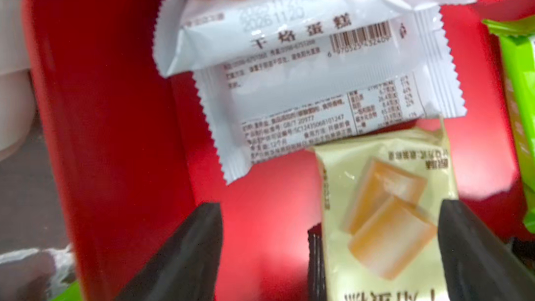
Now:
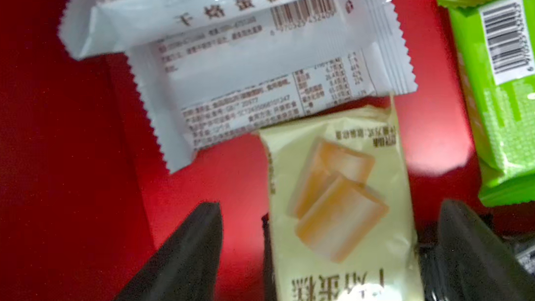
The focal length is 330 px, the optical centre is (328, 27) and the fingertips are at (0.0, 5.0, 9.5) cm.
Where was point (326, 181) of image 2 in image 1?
[379, 199]
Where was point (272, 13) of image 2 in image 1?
[330, 37]
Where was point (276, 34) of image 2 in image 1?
[332, 56]
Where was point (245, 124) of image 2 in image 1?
[300, 140]
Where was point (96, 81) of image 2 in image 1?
[162, 93]
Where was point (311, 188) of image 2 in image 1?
[364, 206]
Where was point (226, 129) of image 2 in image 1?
[283, 144]
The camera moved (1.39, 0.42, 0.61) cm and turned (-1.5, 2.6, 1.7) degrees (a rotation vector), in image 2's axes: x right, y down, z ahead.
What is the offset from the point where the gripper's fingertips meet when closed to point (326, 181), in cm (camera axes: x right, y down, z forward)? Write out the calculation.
Match in image 1: (379, 199)
Lens distortion: small
Without the rotation = (379, 199) rotated by (1.5, -2.6, -1.7) degrees = (368, 186)
Parallax in x = 368 − 326 = 42 px
Pixels from centre = 368 − 328 = 40 px
Depth = (focal length × move right − pixels from centre × move ahead) / parallax = (330 × 1.39 − 40 × 0.61) / 42 = (458.7 − 24.4) / 42 = 434.3 / 42 = 10.3 cm
Right of the camera ≈ -0.1 cm
Down from the camera ≈ 4.5 cm
Offset = (right, down, depth) − fingertips = (-0.1, 4.5, 10.3) − (0.0, 5.0, 9.5) = (-0.1, -0.5, 0.8) cm
If I closed now, would that point be between the fingertips? maybe
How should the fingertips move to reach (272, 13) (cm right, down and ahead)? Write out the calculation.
Match in image 1: (330, 37)
Lens distortion: small
Without the rotation = (330, 37) rotated by (1.5, -2.6, -1.7) degrees = (315, 29)
Parallax in x = 315 − 272 = 43 px
Pixels from centre = 315 − 328 = -13 px
Depth = (focal length × move right − pixels from centre × move ahead) / parallax = (330 × 1.39 − (-13) × 0.61) / 43 = (458.7 − (-7.93)) / 43 = 466.63 / 43 = 10.9 cm
Right of the camera = (x − centre x) × depth / focal length = (272 − 328) × 10.9 / 330 = -1.8 cm
Down from the camera = (y − centre y) × depth / focal length = (13 − 27) × 10.9 / 330 = -0.5 cm
Offset = (right, down, depth) − fingertips = (-1.8, -0.5, 10.9) − (0.0, 5.0, 9.5) = (-1.8, -5.5, 1.4) cm
If I closed now, would that point be between the fingertips? no
